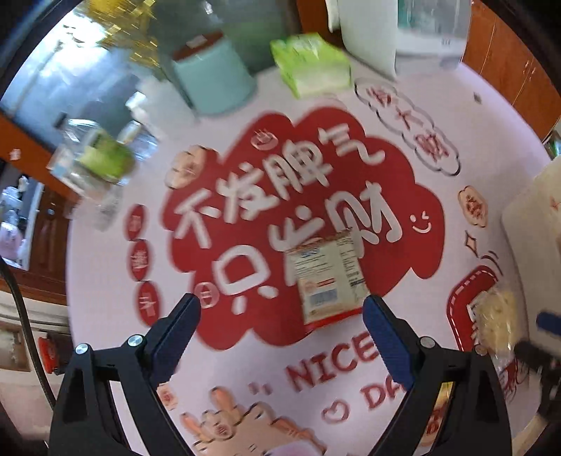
| measured depth of pixel (98, 301) | 25.9 centimetres |
| lens-to-pixel (188, 397) distance | 18.8 centimetres |
| depth separation pixel (326, 408) to pixel (197, 80) | 7.6 centimetres |
| pixel (304, 73) distance from lens | 24.1 centimetres |
| spatial distance pixel (98, 301) to pixel (363, 115) | 50.8 centimetres |
| pixel (363, 115) range from camera | 24.9 centimetres |
| pixel (298, 415) range from camera | 16.3 centimetres |
